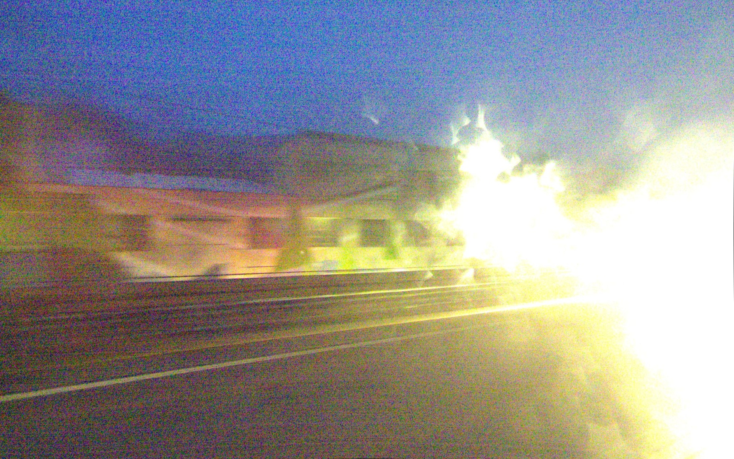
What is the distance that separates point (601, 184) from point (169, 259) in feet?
229

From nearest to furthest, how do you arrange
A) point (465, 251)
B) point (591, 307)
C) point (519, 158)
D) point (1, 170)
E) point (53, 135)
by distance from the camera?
point (591, 307)
point (1, 170)
point (53, 135)
point (465, 251)
point (519, 158)

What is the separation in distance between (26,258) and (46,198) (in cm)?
479

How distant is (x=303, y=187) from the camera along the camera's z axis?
33030mm

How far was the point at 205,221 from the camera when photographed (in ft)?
97.2

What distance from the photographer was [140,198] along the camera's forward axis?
1086 inches

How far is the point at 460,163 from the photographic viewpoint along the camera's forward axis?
1607 inches

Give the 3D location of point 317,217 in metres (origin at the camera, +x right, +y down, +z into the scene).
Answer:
(-4.66, -1.30, 33.71)

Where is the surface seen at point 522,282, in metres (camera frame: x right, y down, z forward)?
(3.68, 1.16, 9.09)

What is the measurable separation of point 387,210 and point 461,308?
29548mm

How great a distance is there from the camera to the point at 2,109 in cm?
2402

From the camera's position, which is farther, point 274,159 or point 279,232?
point 274,159

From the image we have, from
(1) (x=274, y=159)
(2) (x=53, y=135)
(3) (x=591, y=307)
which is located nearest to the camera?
(3) (x=591, y=307)

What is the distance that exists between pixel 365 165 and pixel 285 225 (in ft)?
30.8

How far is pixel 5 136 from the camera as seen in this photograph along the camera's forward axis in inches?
948

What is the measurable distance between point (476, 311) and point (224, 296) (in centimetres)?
490

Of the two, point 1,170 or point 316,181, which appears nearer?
point 1,170

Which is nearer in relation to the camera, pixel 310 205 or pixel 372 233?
pixel 310 205

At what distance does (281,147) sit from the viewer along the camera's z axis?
36127 mm

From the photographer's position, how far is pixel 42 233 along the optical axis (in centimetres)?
2519

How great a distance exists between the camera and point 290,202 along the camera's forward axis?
32588mm

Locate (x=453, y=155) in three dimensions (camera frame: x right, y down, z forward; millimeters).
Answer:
(8910, -7927, 40248)

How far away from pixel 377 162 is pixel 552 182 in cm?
3242
